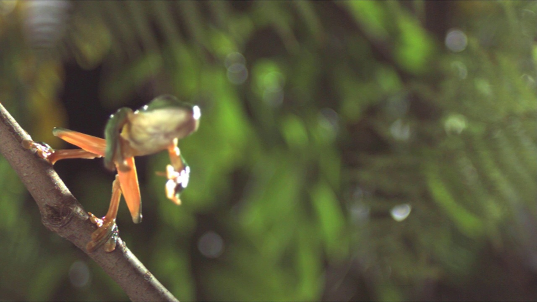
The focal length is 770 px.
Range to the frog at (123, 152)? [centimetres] 23.6
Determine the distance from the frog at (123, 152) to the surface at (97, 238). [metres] 0.029
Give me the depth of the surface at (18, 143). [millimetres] 239
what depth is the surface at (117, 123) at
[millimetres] 231
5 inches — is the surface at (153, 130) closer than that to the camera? nope
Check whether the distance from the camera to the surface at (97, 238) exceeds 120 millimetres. yep
